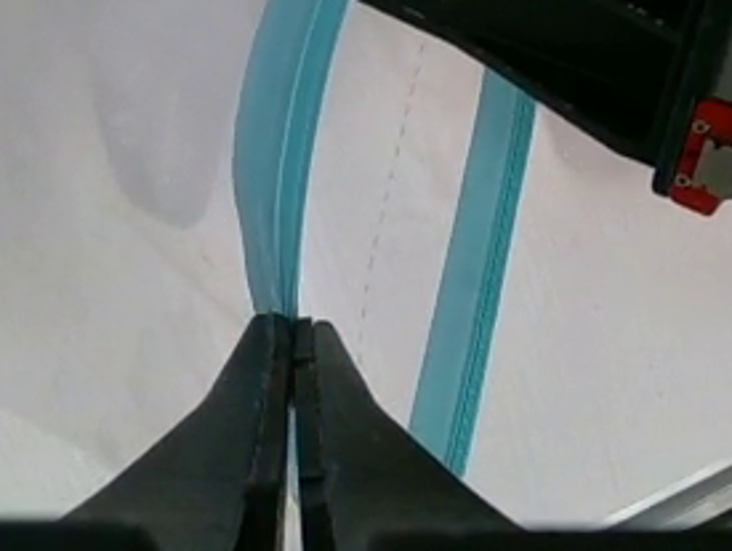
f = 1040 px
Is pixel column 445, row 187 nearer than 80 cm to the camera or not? yes
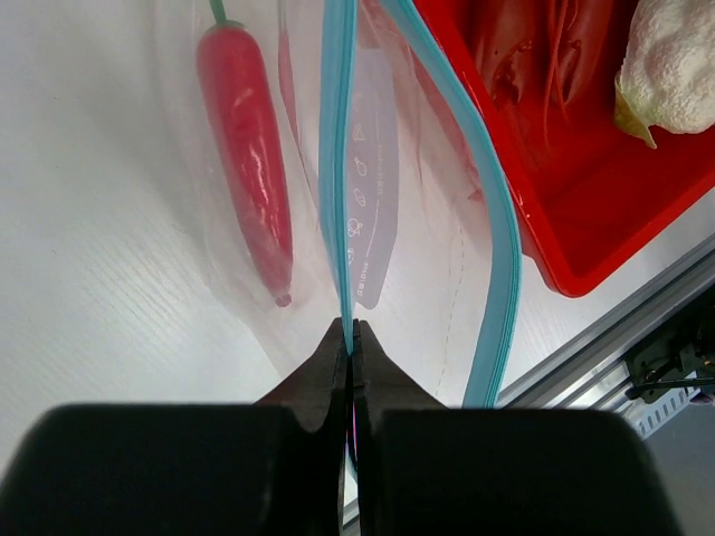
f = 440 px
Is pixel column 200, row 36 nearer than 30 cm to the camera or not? yes
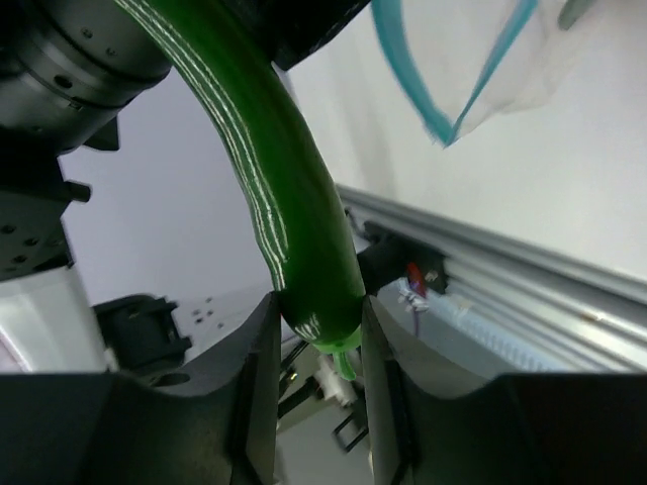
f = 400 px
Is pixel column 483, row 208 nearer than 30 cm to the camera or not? no
